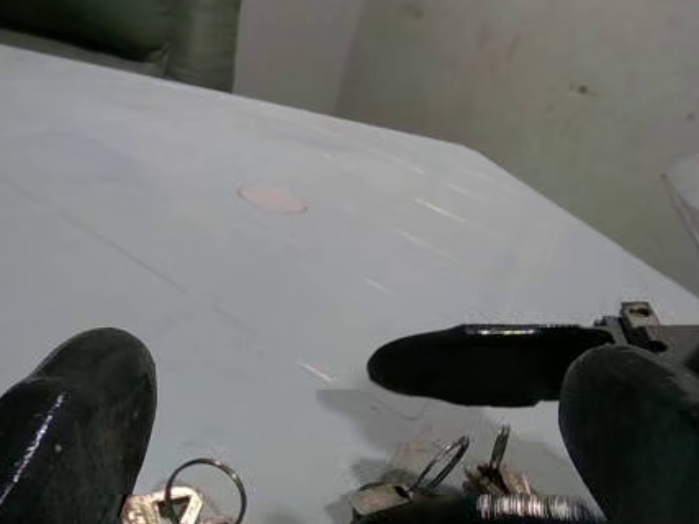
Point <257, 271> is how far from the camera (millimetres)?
360 mm.
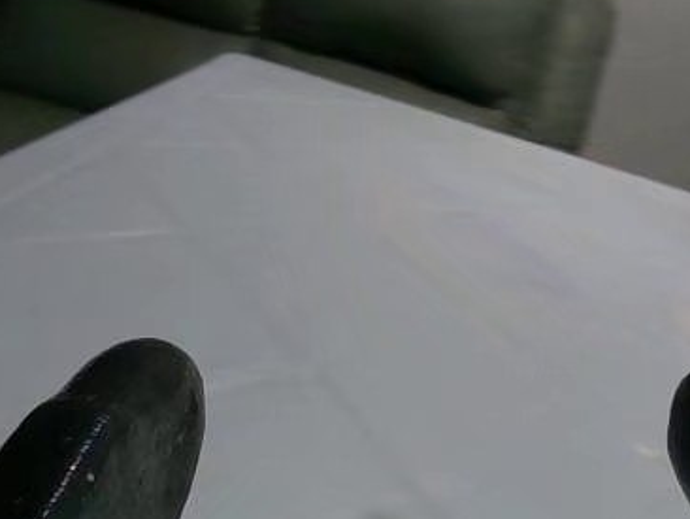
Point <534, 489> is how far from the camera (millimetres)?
251 mm.
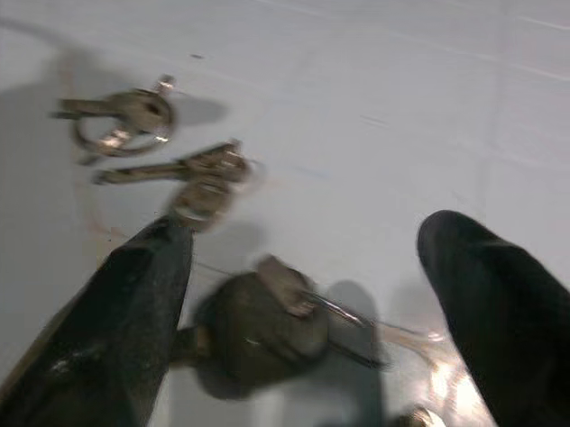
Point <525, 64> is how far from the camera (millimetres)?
238 mm.
